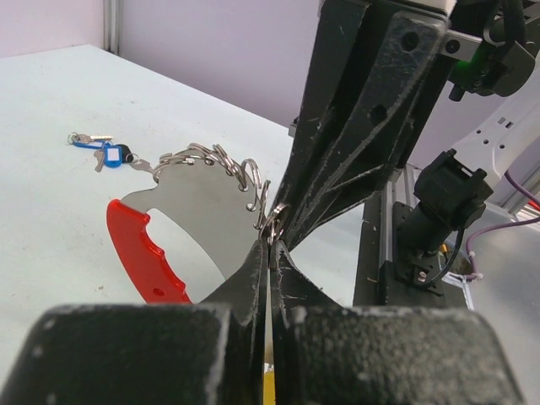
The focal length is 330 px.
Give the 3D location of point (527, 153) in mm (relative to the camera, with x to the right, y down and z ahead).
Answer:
(528, -108, 676)

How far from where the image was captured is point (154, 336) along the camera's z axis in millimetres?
33

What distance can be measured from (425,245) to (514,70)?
296 millimetres

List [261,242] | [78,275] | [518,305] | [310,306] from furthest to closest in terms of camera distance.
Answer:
[518,305] → [78,275] → [261,242] → [310,306]

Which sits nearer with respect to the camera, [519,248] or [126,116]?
[126,116]

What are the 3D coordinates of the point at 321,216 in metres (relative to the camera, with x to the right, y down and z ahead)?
(0.027, 0.006, 0.188)

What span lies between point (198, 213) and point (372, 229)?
44.6 cm

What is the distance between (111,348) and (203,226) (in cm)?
13.3

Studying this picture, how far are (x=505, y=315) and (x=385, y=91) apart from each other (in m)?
0.469

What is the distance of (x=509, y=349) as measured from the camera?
16.26 inches

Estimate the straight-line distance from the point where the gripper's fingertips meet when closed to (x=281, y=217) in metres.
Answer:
0.019

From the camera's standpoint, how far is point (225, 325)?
36 millimetres

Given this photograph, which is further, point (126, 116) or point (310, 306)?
point (126, 116)

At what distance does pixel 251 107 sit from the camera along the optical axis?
0.786 meters

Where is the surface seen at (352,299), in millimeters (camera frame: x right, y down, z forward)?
(97, 115, 400)

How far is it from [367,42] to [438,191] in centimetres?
35.6

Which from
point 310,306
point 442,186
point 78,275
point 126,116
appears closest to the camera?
point 310,306

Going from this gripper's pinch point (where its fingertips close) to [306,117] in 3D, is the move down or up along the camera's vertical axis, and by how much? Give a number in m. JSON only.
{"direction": "up", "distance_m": 0.062}

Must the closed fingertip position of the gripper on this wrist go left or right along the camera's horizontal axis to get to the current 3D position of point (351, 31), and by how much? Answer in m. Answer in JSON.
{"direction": "right", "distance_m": 0.035}

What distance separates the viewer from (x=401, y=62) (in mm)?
138

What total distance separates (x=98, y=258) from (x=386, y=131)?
1.014 ft

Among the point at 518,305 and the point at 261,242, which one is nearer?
the point at 261,242

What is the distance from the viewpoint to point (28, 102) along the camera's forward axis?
50.9 cm

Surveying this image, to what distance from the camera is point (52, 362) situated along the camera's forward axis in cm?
3.1

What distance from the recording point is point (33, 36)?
624 millimetres

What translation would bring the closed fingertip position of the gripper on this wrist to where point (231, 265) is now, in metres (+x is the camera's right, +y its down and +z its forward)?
(-0.020, 0.014, 0.026)

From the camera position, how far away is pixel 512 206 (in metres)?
0.731
